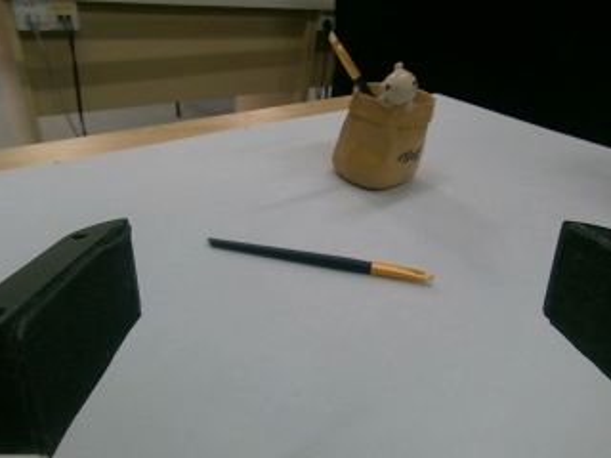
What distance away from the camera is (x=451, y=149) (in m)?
0.486

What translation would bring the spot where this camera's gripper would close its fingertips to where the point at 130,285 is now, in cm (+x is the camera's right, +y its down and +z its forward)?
(-4.3, 1.0, -2.8)

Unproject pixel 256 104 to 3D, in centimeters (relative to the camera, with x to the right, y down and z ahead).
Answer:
(-25.9, -66.1, 218.4)

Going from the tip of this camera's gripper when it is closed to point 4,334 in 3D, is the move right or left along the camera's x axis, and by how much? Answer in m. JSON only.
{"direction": "left", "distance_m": 0.048}

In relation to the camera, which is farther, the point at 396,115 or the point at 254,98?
the point at 254,98

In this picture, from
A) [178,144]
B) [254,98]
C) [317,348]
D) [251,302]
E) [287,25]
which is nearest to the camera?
[317,348]

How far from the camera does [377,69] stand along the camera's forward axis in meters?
1.416

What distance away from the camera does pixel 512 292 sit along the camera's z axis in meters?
0.273

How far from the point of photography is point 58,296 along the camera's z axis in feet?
0.208

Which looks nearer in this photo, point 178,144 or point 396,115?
point 396,115

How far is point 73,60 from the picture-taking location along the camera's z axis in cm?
134.2

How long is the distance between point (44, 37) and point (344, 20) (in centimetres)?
99.7

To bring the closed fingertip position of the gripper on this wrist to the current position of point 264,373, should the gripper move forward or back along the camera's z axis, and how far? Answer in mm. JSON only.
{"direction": "forward", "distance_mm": 86}

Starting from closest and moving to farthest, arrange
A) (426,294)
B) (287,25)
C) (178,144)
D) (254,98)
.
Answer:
(426,294) → (178,144) → (287,25) → (254,98)

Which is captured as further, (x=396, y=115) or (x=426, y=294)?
(x=396, y=115)

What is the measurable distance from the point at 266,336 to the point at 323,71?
195.6cm

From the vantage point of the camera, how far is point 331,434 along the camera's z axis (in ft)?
0.579

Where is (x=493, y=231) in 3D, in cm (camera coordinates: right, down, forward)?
(15.2, 0.2, 33.8)

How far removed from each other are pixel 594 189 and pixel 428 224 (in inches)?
8.88

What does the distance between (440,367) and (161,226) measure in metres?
0.201

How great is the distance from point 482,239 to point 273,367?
0.674 feet

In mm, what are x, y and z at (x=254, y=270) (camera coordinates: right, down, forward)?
(-32, 26, 262)

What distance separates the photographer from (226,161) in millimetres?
393

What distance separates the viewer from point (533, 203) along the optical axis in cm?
39.0

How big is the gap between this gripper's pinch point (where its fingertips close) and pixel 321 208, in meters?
0.226

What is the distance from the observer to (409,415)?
18.9cm

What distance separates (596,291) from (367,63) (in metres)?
1.499
